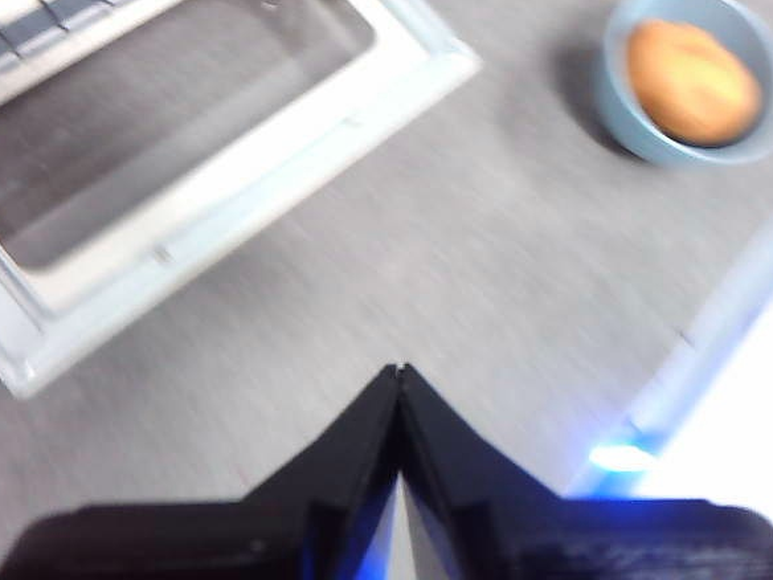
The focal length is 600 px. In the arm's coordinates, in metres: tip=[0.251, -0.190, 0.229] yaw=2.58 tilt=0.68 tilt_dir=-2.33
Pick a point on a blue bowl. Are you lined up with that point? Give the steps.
Blue bowl: pixel (700, 7)
Spot straight below the gripper: (339, 435)
Error right in the image ~ 0.224 m
Error up in the image ~ 0.265 m
Image right, in the arm's axes = (cos(yaw), sin(yaw)) = (cos(2.58), sin(2.58)) = (-0.846, 0.533)
Image up, in the arm's axes = (-sin(yaw), cos(yaw)) = (-0.533, -0.846)
Move = error right * image right + error up * image up = 0.224 * (-0.846, 0.533) + 0.265 * (-0.533, -0.846) = (-0.331, -0.105) m
Goal = tip + move = (0.251, -0.190) + (-0.331, -0.105) = (-0.080, -0.295) m
Length of the move = sqrt((-0.331)**2 + (-0.105)**2) = 0.347 m
Lined up (within 0.02 m)? 0.347 >= 0.02, so no
